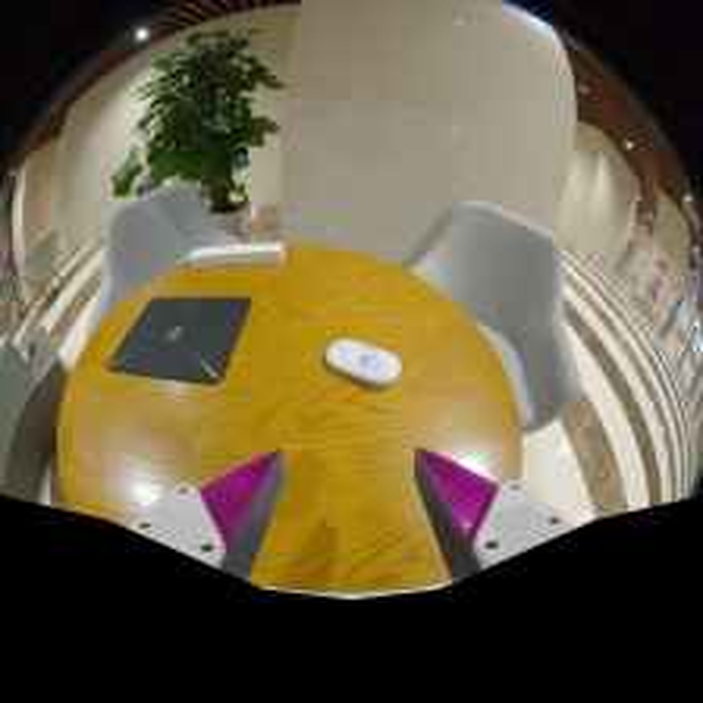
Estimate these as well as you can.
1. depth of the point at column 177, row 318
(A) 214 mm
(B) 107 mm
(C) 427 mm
(C)
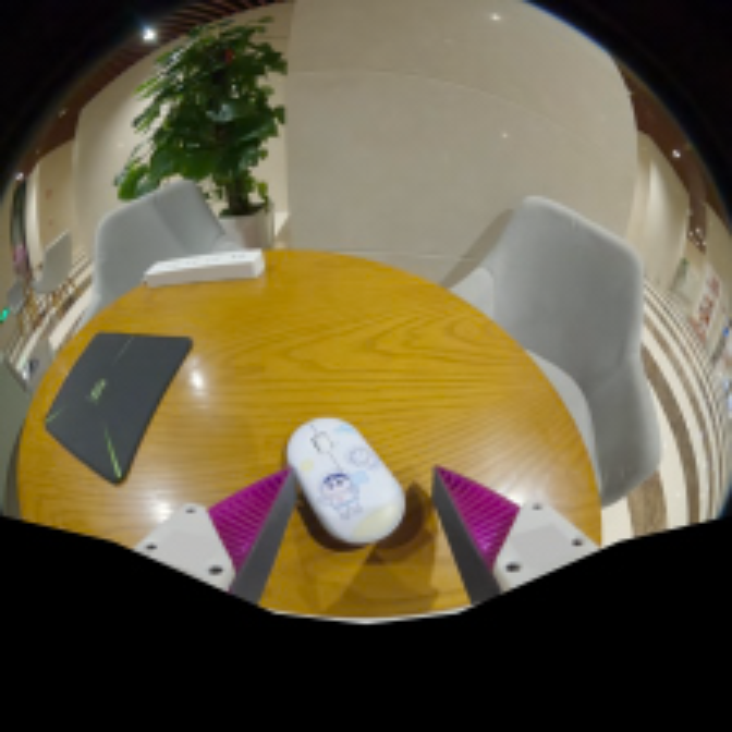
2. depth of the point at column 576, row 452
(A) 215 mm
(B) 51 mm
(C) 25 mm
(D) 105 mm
(A)
